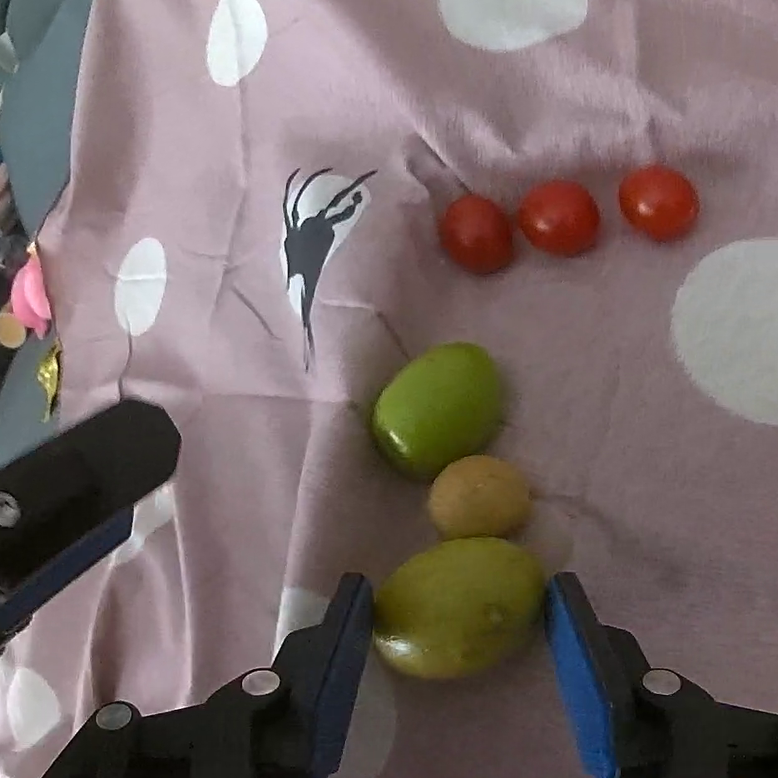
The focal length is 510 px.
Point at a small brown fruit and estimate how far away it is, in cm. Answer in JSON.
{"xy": [478, 498], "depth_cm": 12.8}
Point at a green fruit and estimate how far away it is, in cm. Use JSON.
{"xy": [438, 407], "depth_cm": 13.9}
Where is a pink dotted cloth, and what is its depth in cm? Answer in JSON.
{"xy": [751, 91], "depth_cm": 12.3}
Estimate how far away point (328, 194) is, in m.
0.193
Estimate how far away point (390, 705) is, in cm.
13.0
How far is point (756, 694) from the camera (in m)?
0.096
